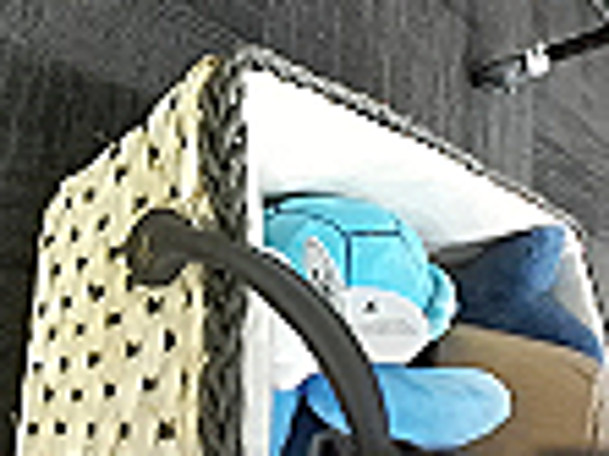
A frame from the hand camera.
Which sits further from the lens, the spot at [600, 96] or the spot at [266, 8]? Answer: the spot at [600, 96]
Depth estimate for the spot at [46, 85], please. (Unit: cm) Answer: about 35.0 centimetres
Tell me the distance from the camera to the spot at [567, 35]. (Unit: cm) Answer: about 111.6 centimetres
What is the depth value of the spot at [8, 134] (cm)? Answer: about 32.8 centimetres
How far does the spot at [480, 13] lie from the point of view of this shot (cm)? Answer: about 84.9 centimetres
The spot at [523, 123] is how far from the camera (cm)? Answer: about 92.1 centimetres
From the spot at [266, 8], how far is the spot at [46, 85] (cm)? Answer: about 25.5 centimetres
